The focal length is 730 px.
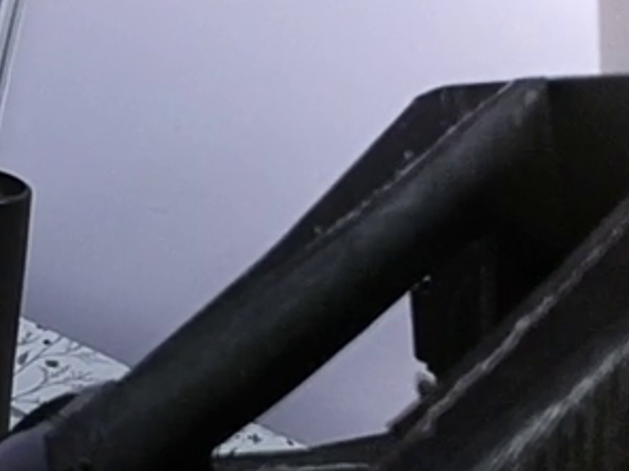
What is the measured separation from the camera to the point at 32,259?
77.0 cm

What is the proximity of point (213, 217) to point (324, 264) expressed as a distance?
0.642 m

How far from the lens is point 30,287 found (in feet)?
2.553

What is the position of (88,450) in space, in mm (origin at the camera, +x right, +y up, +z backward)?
(-22, -22, -68)

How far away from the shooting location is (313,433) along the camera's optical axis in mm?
715

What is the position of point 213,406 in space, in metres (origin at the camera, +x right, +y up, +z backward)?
(-0.010, -0.017, -0.069)

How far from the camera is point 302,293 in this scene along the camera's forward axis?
7.5 centimetres

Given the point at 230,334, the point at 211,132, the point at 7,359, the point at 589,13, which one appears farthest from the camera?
the point at 211,132

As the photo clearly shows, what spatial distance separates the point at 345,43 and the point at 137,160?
241 mm

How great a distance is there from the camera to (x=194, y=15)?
676mm

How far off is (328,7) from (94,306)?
40.0cm

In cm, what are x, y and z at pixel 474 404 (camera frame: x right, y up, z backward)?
(1.1, -1.1, -4.7)

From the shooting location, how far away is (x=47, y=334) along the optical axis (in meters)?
0.707

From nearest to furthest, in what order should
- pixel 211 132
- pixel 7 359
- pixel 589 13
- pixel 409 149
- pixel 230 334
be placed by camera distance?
pixel 230 334, pixel 409 149, pixel 7 359, pixel 589 13, pixel 211 132

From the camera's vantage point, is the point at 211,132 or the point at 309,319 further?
the point at 211,132

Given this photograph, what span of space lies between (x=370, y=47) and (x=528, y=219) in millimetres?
573

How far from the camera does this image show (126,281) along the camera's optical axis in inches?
29.37

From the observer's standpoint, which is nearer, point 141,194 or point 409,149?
point 409,149

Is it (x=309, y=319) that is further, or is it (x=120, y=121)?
(x=120, y=121)

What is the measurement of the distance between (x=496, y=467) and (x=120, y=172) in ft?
2.359

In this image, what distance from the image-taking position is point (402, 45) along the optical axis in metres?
0.638

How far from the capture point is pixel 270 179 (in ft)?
2.263

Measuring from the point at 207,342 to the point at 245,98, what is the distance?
2.061ft
